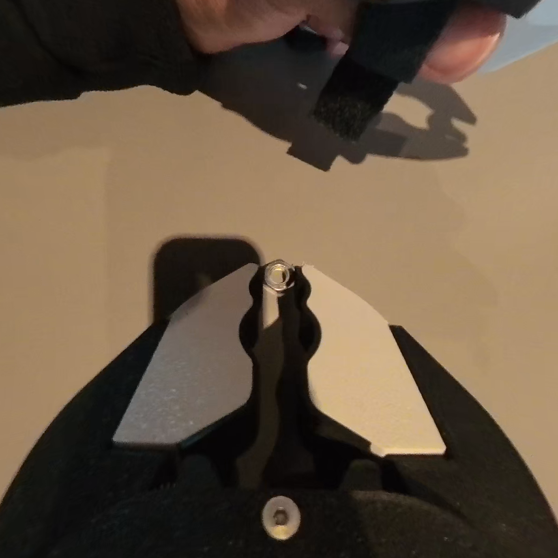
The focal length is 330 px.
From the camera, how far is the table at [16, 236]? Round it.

14 cm

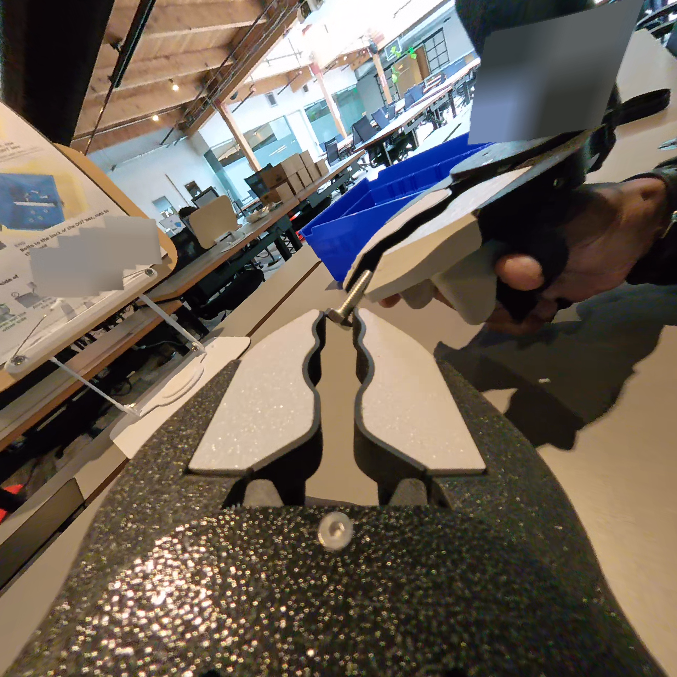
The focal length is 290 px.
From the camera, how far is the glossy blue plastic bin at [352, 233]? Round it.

39 cm

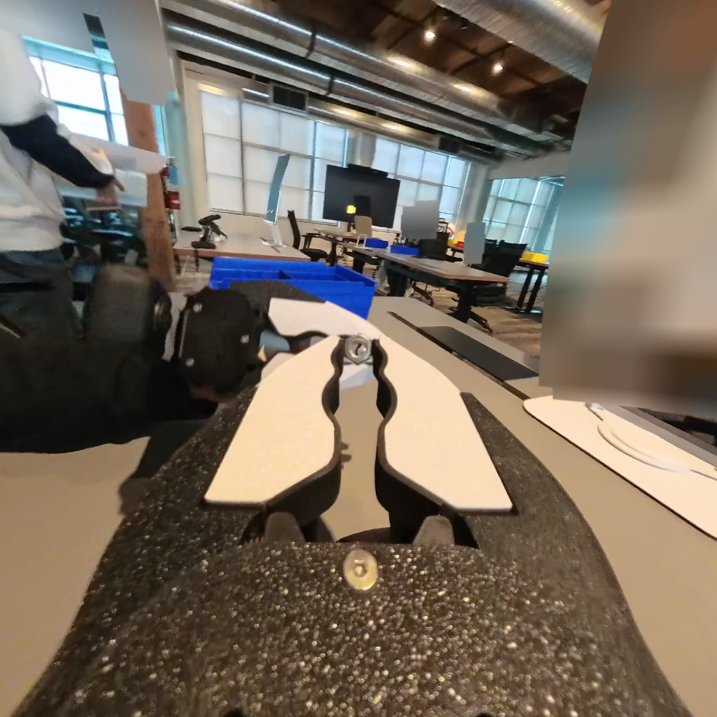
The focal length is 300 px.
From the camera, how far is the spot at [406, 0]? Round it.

324 cm

